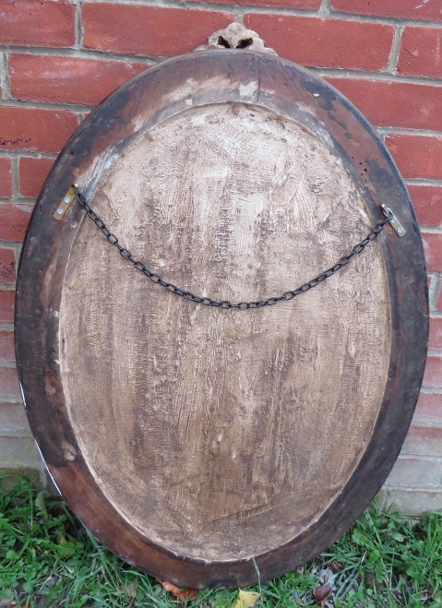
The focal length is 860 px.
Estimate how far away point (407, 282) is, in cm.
115.8
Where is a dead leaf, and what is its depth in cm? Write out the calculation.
Position in the image: (179, 591)
Edge pixels: (155, 579), (195, 597)
Size in the image = √((195 − 155)² + (597 − 579)²) = 44 px
Physical size ≈ 6.3 cm
Depth = focal length × physical size ÷ size in the image = 860 × 6.3 ÷ 44 = 123.1 cm
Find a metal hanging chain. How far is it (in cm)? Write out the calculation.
Position in the image: (227, 303)
Edge pixels: (122, 256), (401, 233)
Size in the image = √((401 − 122)² + (256 − 233)²) = 280 px
Physical size ≈ 37.4 cm
Depth = focal length × physical size ÷ size in the image = 860 × 37.4 ÷ 280 = 114.9 cm
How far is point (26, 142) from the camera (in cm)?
123.8
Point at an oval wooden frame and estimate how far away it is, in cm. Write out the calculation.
Position in the image: (55, 253)
Edge pixels: (185, 585), (240, 53)
Size in the image = √((240 − 185)² + (585 − 53)²) = 535 px
Physical size ≈ 71.1 cm
Depth = focal length × physical size ÷ size in the image = 860 × 71.1 ÷ 535 = 114.3 cm
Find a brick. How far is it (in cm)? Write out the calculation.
Position in the image: (325, 41)
Edge pixels: (245, 24), (389, 52)
Size in the image = √((389 − 245)² + (52 − 24)²) = 147 px
Physical size ≈ 20.4 cm
Depth = focal length × physical size ÷ size in the image = 860 × 20.4 ÷ 147 = 119.3 cm
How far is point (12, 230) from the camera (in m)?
1.282
